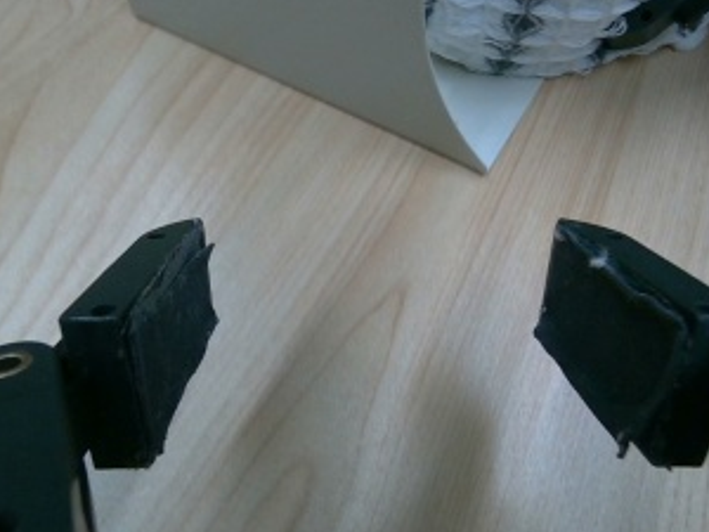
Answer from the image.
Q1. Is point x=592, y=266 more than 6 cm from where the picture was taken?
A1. Yes.

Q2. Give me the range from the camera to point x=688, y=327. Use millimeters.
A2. Roughly 67 mm.

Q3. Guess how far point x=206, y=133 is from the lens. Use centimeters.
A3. Roughly 15.6 cm.

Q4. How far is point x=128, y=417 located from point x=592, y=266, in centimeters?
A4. Roughly 7.3 cm.

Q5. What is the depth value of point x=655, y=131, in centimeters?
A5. Roughly 16.6 cm.

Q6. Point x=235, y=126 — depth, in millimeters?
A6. Roughly 158 mm.

